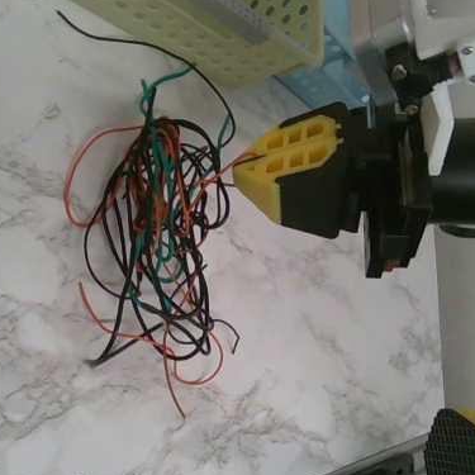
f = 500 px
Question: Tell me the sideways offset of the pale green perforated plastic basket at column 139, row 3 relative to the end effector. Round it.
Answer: Centering the tool tip on the pale green perforated plastic basket at column 139, row 3 calls for a sideways translation of 3 cm to the left.

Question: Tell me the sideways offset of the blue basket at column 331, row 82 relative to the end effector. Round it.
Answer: Centering the tool tip on the blue basket at column 331, row 82 calls for a sideways translation of 13 cm to the right.

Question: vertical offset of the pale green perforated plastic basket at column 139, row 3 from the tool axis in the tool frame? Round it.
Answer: For the arm to point straight at the pale green perforated plastic basket at column 139, row 3, its up/down shift in the tool frame is 7 cm up.

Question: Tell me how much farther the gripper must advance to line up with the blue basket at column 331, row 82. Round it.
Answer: The along-axis distance from the fingertips to the blue basket at column 331, row 82 works out to 42 cm.

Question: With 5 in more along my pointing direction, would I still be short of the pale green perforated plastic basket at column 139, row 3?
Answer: yes

